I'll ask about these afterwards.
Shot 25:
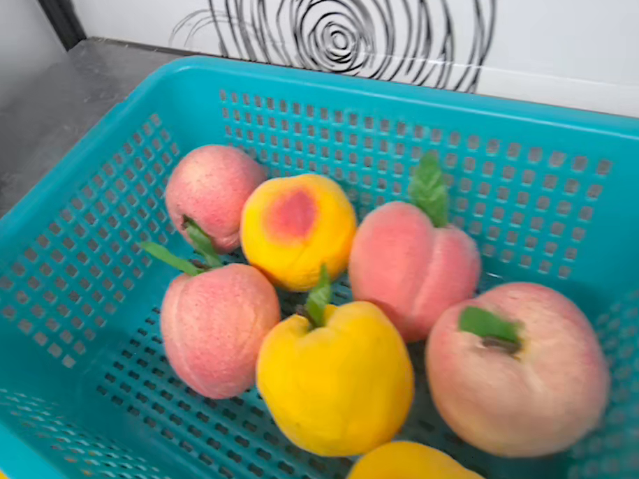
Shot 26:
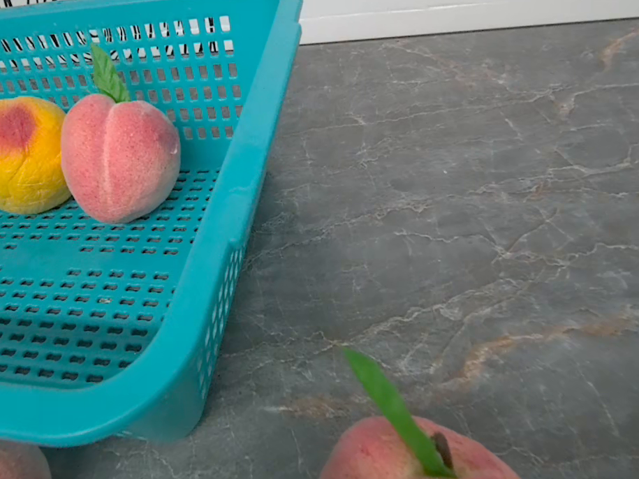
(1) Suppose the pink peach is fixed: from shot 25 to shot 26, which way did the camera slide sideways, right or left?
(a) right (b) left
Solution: (a)
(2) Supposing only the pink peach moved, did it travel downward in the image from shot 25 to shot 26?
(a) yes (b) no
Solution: (b)
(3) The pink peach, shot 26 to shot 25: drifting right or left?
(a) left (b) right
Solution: (b)
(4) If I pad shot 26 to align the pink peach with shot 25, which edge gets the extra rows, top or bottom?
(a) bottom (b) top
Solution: (b)
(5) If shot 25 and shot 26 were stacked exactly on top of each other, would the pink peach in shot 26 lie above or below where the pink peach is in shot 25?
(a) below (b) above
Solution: (b)
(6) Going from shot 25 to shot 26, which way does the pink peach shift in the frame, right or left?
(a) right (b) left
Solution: (b)
